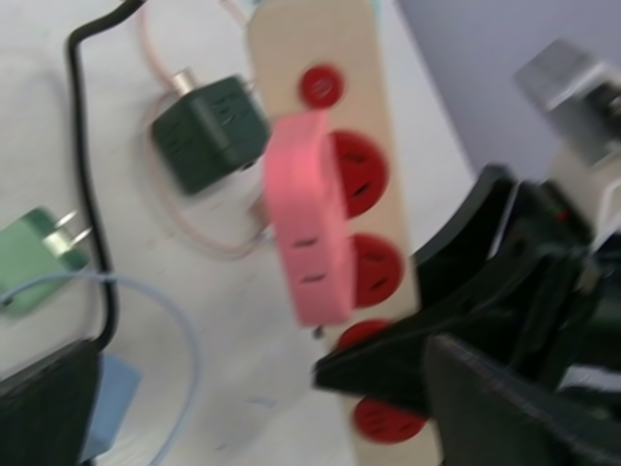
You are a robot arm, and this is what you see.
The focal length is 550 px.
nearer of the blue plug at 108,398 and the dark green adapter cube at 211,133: The blue plug
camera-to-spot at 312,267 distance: 0.166 metres
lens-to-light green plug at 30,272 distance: 0.278 metres
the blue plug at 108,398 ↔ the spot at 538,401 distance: 0.227 metres
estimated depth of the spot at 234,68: 0.462 metres
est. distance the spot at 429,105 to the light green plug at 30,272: 0.523 metres
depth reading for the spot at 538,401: 0.099 metres
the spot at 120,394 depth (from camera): 0.276 metres
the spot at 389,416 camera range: 0.271 metres
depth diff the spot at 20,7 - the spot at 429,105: -0.334 metres
